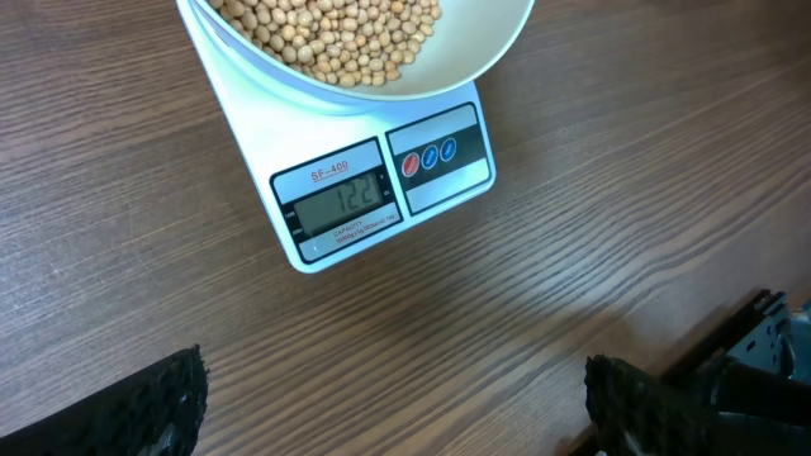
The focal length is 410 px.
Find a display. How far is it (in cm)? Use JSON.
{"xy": [331, 208], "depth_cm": 24.0}
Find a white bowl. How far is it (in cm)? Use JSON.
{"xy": [479, 24], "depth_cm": 20.5}
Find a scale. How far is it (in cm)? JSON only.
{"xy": [364, 166], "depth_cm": 24.4}
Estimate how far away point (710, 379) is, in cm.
37.8
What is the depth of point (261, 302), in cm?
24.4
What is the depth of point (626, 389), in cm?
8.5
